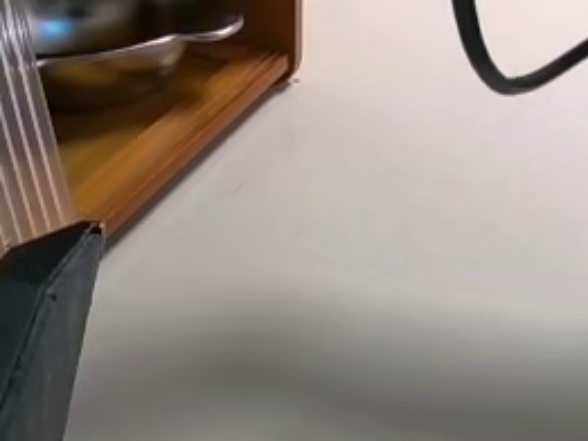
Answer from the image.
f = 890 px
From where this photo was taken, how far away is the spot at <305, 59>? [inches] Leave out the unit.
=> 20.8
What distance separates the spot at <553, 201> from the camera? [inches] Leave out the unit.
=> 16.0
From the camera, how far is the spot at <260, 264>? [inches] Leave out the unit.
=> 14.4
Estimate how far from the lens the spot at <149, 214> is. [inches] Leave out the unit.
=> 15.6
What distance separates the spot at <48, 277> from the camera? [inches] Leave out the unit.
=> 3.4
